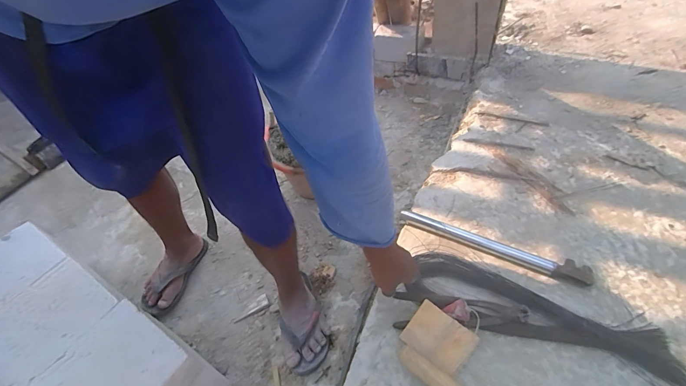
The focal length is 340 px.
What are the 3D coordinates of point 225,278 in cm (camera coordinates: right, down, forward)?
(-31.7, 23.0, 90.7)

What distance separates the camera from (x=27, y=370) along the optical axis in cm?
57.7

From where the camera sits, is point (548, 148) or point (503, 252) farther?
point (548, 148)

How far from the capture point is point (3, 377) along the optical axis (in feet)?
1.860

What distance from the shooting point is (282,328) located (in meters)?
0.758

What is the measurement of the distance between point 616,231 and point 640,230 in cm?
4.5

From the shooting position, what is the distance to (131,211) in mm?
1087

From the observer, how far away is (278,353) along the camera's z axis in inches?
30.09

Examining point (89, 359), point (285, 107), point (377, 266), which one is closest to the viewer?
point (285, 107)

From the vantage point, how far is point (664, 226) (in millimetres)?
679

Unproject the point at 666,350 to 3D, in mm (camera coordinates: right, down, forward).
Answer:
(508, 248, 528)

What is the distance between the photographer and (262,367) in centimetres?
74.2

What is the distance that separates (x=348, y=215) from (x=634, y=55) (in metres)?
1.276

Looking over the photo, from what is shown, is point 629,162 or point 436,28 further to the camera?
point 436,28

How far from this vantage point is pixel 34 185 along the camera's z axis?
1.234 meters

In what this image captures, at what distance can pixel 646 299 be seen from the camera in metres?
0.589

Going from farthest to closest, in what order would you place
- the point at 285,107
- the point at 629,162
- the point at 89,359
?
the point at 629,162 → the point at 89,359 → the point at 285,107

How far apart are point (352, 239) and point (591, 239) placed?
0.537m

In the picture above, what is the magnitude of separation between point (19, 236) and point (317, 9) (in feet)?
3.169

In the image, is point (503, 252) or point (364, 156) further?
point (503, 252)

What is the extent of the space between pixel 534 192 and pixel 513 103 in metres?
0.352

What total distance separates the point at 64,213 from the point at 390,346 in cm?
115.1

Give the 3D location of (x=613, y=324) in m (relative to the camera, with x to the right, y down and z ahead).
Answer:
(0.456, 0.221, 0.566)
